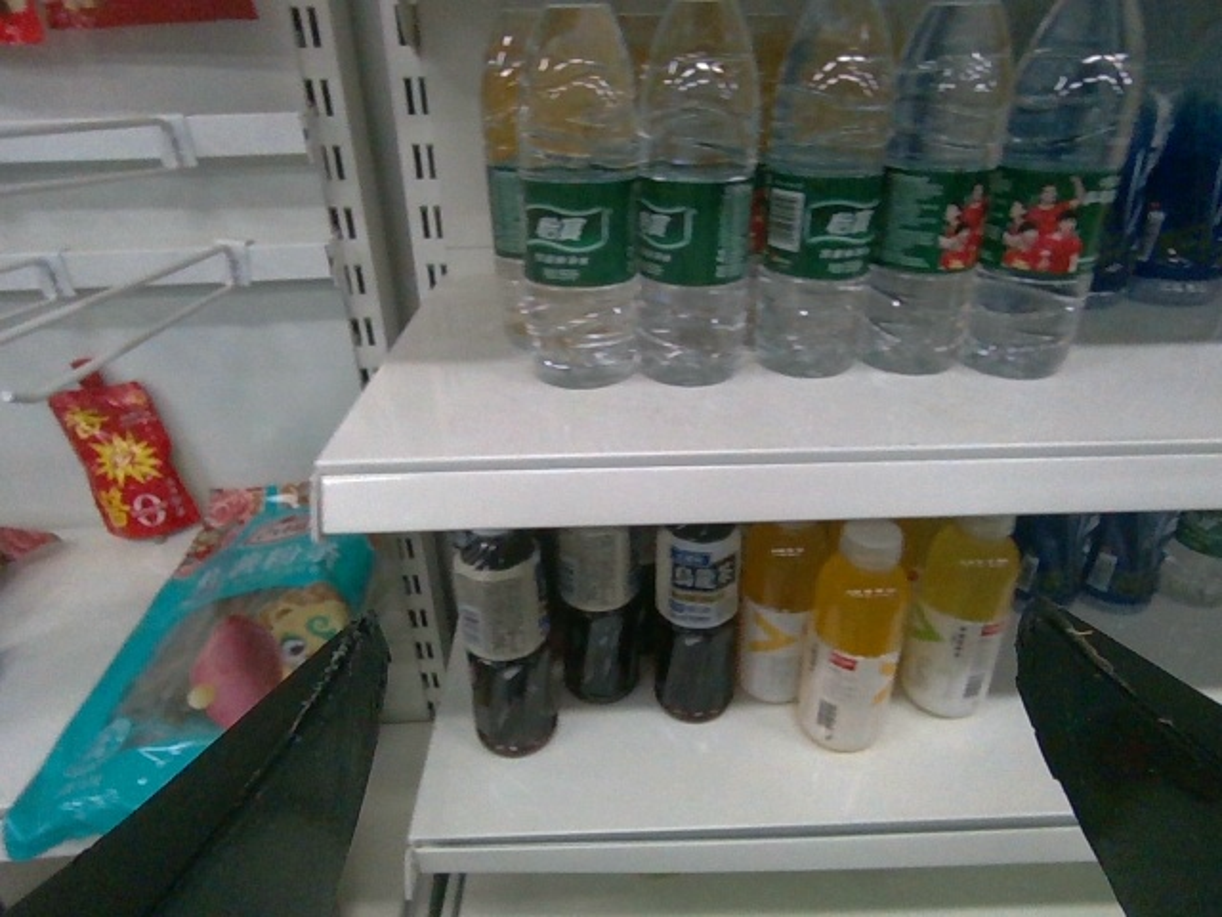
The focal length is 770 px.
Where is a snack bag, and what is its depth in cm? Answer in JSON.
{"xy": [111, 425], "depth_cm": 71.5}
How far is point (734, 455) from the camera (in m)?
0.383
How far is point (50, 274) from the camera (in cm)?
62.2
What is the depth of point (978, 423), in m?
0.409
